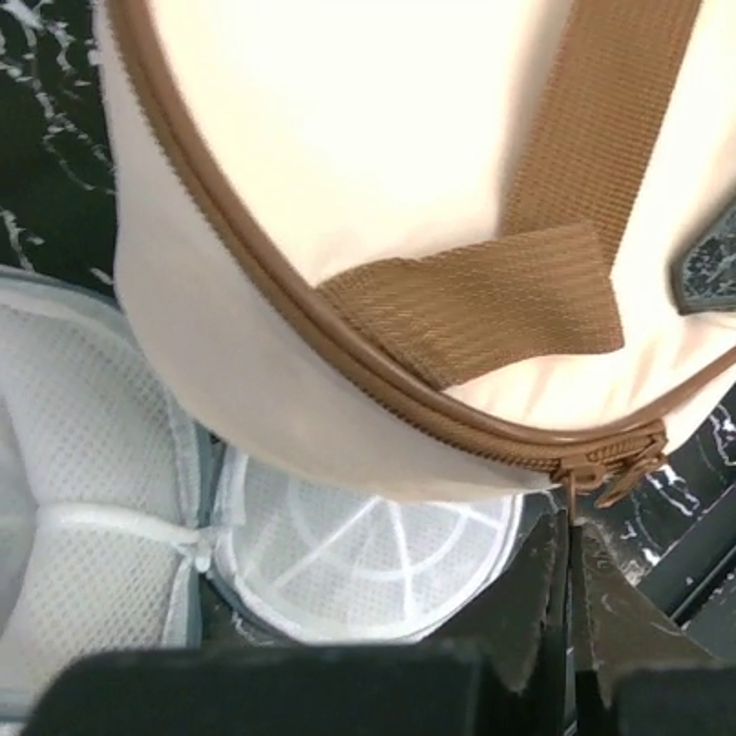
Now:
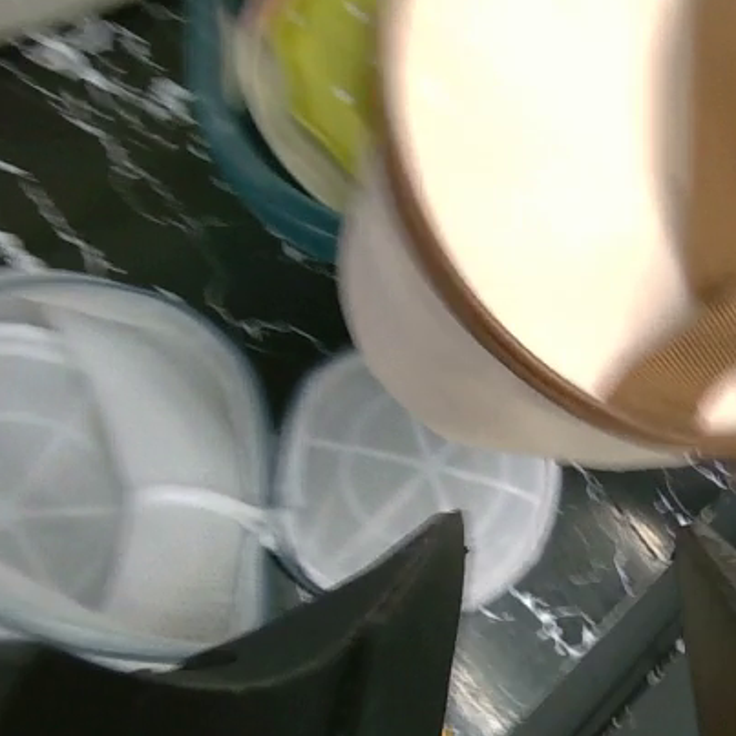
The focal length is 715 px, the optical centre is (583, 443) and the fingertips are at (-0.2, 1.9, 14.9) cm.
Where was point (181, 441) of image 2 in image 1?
[108, 453]
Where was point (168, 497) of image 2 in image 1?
[88, 517]
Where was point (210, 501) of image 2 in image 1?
[137, 521]
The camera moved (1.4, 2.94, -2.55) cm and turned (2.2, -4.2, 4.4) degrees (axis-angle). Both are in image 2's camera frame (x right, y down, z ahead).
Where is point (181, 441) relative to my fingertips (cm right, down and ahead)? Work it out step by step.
Same point in image 1: (108, 453)
Lens distortion: small
Corrected for the turn = (108, 453) rotated by (-2.2, 4.2, -4.4) degrees = (182, 512)
Disparity in y = 512 − 441 = 71 px
Pixels from centre = 512 − 443 = 69 px
Depth = (focal length × move down − pixels from centre × move ahead) / disparity = (715 × 2.94 − 69 × (-2.55)) / 71 = (2102.1 − (-175.95)) / 71 = 2278.05 / 71 = 32.1 cm
Right of the camera ≈ -18.2 cm
Down from the camera ≈ -0.1 cm
From the fingertips = (right, down, depth) − fingertips = (-18.2, -0.1, 32.1) − (-0.2, 1.9, 14.9) = (-18.0, -2.0, 17.2) cm
Is that point where the fingertips would close? no
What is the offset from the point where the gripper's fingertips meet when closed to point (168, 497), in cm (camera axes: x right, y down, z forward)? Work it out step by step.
Same point in image 1: (88, 517)
Lens distortion: small
Corrected for the turn = (88, 517) rotated by (-2.2, 4.2, -4.4) degrees = (167, 575)
Disparity in y = 575 − 497 = 78 px
Pixels from centre = 575 − 443 = 132 px
Depth = (focal length × move down − pixels from centre × move ahead) / disparity = (715 × 2.94 − 132 × (-2.55)) / 78 = (2102.1 − (-336.6)) / 78 = 2438.7 / 78 = 31.3 cm
Right of the camera ≈ -18.4 cm
Down from the camera ≈ 2.4 cm
From the fingertips = (right, down, depth) − fingertips = (-18.4, 2.4, 31.3) − (-0.2, 1.9, 14.9) = (-18.2, 0.5, 16.4) cm
Is that point where the fingertips would close? no
